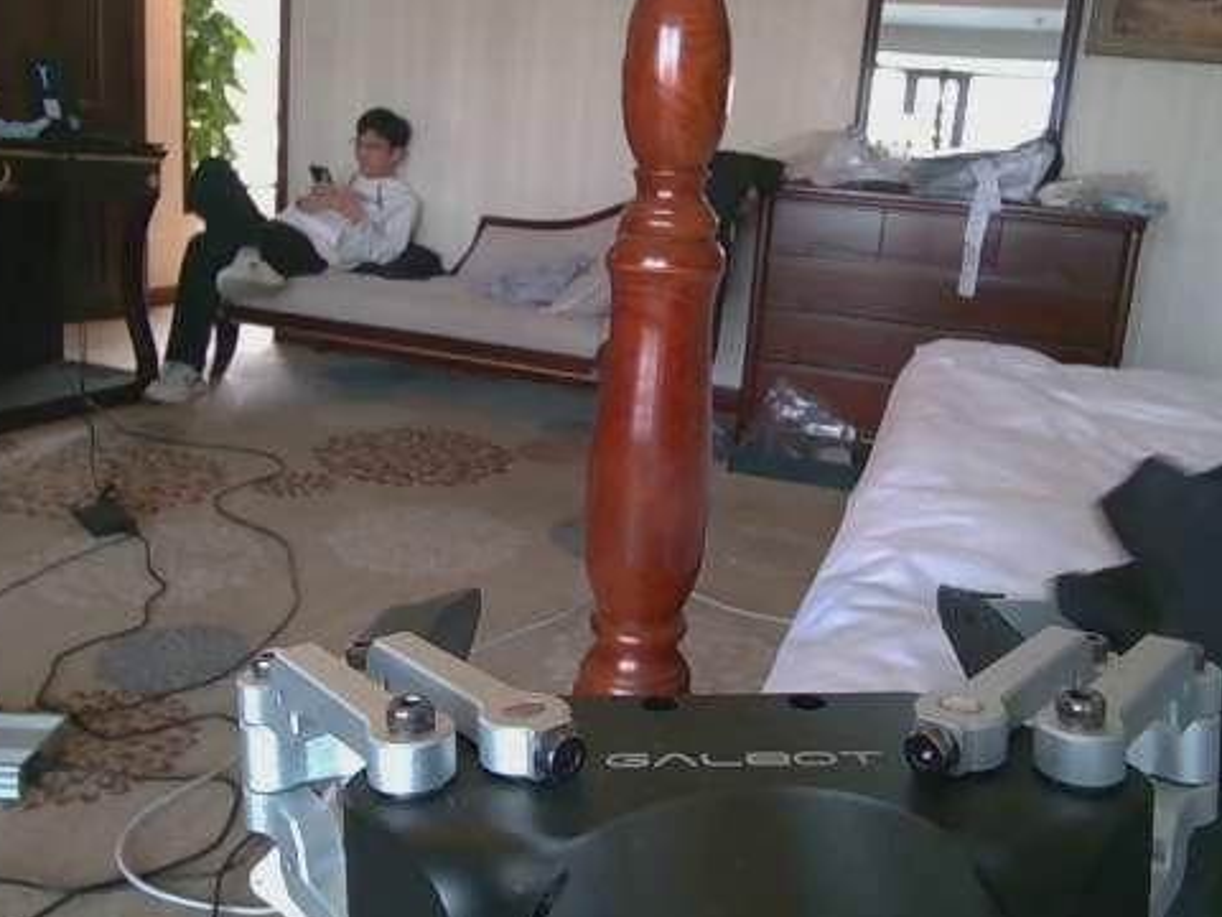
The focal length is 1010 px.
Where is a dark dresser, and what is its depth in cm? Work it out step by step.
Pixel: (854, 268)
Edges: (755, 304), (1123, 337)
Span in pixels = sqrt((1123 - 755)**2 + (337 - 304)**2) = 369 px
True span ~ 113.6 cm
Depth = focal length * true span / span in pixels = 1010 * 113.6 / 369 = 310.9 cm
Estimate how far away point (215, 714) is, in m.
1.555
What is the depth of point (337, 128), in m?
4.171
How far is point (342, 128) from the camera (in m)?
4.164
